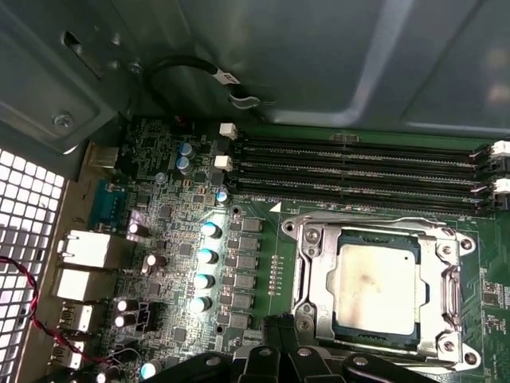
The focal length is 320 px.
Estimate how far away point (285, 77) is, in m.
0.159
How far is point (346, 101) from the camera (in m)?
0.172
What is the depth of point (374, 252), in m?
0.164
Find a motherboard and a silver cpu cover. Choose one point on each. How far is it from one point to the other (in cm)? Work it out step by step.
Motherboard: pixel (211, 269), depth ≈ 17.9 cm
Silver cpu cover: pixel (388, 289), depth ≈ 15.9 cm
Difference in the image plane ≈ 9.2 cm
Depth difference = 17.9 − 15.9 = 2.0 cm
Total distance = √(difference in the image plane² + depth difference²) = √(9.2² + 2.0²) = 9.4 cm
